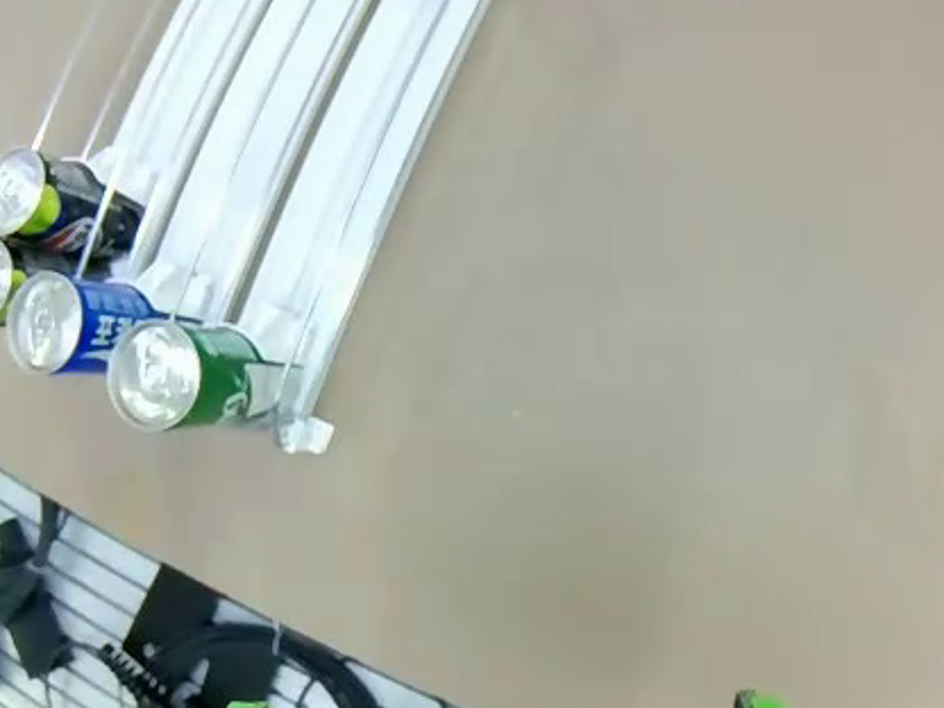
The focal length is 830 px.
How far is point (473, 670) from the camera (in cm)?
49.6
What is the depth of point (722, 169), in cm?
45.7
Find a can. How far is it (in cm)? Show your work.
Location: (175, 377)
Opposite edges: (196, 327), (196, 425)
Size in pixels = 425 - 327 = 98 px
Real size ~ 4.6 cm
Distance = focal length * real size / size in pixels = 830 * 4.6 / 98 = 39.0 cm
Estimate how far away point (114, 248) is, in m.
0.475
